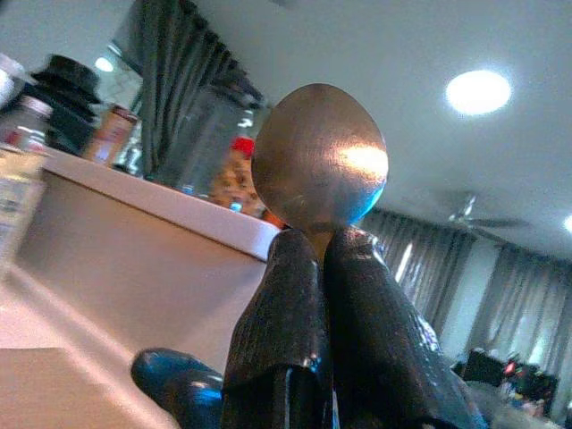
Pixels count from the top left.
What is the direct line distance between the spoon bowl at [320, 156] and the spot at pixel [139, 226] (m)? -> about 0.424 meters
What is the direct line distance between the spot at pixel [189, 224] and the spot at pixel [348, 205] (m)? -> about 0.355 meters
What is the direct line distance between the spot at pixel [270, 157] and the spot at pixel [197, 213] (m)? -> about 0.332 meters
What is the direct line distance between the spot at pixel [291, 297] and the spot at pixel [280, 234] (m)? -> about 0.031 meters
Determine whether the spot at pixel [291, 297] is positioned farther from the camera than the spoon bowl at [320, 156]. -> nope
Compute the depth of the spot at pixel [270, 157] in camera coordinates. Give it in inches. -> about 4.3 inches
